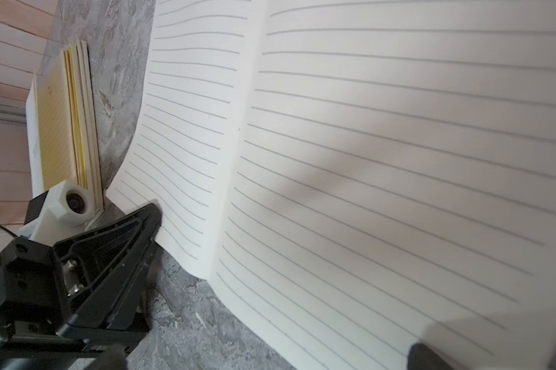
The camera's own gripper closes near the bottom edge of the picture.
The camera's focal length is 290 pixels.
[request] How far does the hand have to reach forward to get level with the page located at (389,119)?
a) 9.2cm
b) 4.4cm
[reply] b
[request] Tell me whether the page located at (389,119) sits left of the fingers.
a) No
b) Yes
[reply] a
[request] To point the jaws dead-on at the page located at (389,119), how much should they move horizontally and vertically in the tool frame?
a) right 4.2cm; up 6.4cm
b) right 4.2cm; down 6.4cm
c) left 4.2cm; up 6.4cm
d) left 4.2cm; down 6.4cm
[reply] a
